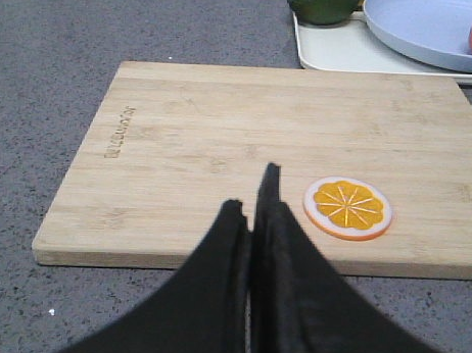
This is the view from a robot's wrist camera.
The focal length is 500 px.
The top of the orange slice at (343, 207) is 0.02 m above the counter.
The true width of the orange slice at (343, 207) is 0.06 m.
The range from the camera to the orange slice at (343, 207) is 0.33 m.
